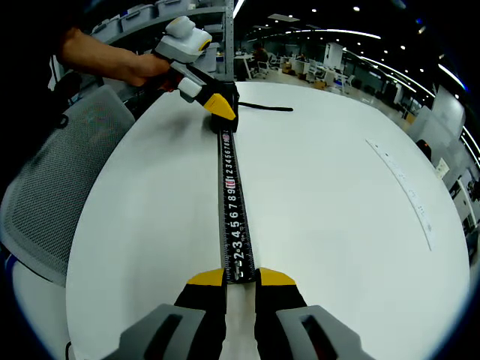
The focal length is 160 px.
Edge to edge, how wide is the black numbered blade seen at (238, 262)?
(A) 0.01 m (B) 0.05 m (C) 0.02 m (D) 0.11 m
C

From where this photo was taken, how far away is the black numbered blade seen at (238, 262)?
(A) 0.21 m (B) 0.11 m
B

